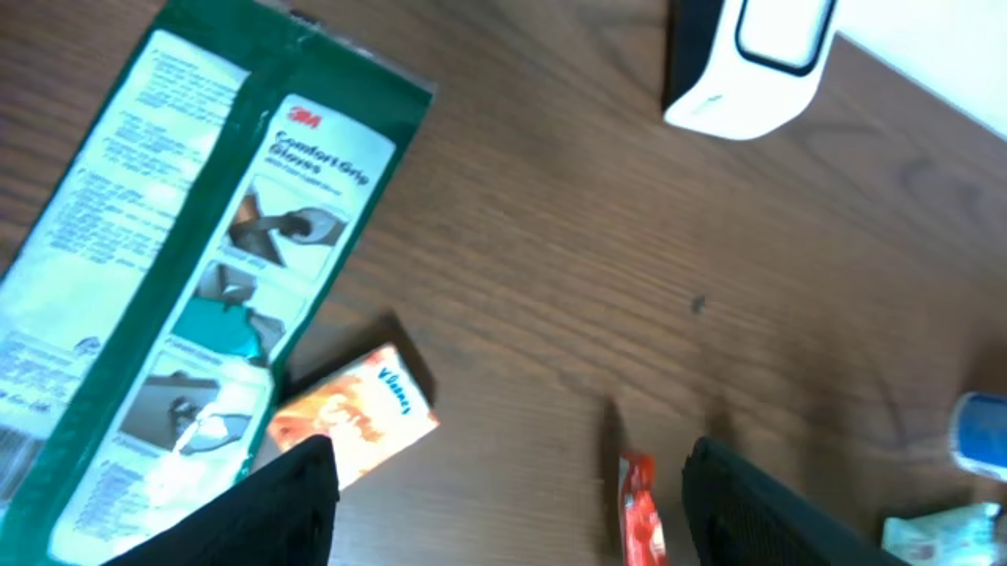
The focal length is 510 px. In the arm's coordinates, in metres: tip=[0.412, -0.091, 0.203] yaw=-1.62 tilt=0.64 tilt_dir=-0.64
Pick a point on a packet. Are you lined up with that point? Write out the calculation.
Packet: pixel (365, 407)
Spot straight below the gripper: (372, 367)
Offset right in the picture ~ -0.003 m
Offset up in the picture ~ -0.020 m
Picture right, in the arm's axes = (cos(yaw), sin(yaw)) = (cos(-1.62), sin(-1.62)) = (-0.049, -0.999)
Picture up, in the arm's axes = (-sin(yaw), cos(yaw)) = (0.999, -0.049)
Move = offset right * picture right + offset up * picture up = -0.003 * (-0.049, -0.999) + (-0.020) * (0.999, -0.049) = (-0.020, 0.004) m
Goal = tip + move = (0.412, -0.091) + (-0.020, 0.004) = (0.392, -0.087) m
Distance to move = sqrt((-0.020)**2 + 0.004**2) = 0.02040 m
Lined up (within 0.02 m)? 0.02040 >= 0.02, so no
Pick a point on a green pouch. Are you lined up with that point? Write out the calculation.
Green pouch: pixel (165, 283)
Spot straight below the gripper: (372, 367)
Offset right in the picture ~ -0.095 m
Offset up in the picture ~ 0.041 m
Picture right, in the arm's axes = (cos(yaw), sin(yaw)) = (cos(-1.62), sin(-1.62)) = (-0.049, -0.999)
Picture up, in the arm's axes = (-sin(yaw), cos(yaw)) = (0.999, -0.049)
Move = offset right * picture right + offset up * picture up = -0.095 * (-0.049, -0.999) + 0.041 * (0.999, -0.049) = (0.046, 0.093) m
Goal = tip + move = (0.412, -0.091) + (0.046, 0.093) = (0.458, 0.002) m
Distance to move = sqrt(0.046**2 + 0.093**2) = 0.104 m
Lined up (within 0.02 m)? 0.104 >= 0.02, so no
